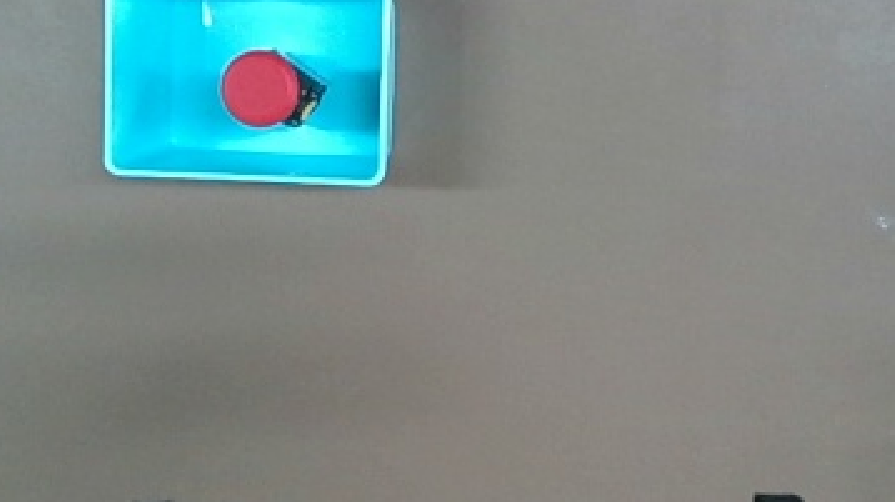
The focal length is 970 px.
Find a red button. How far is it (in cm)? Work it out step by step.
Location: (261, 88)
Opposite edges: (223, 88), (298, 88)
Size in pixels = 298 − 223 = 75 px
Real size ≈ 3.7 cm
Depth = focal length × real size ÷ size in pixels = 970 × 3.7 ÷ 75 = 47.9 cm
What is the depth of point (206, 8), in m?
0.553
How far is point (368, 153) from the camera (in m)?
0.563
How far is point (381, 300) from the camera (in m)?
0.570
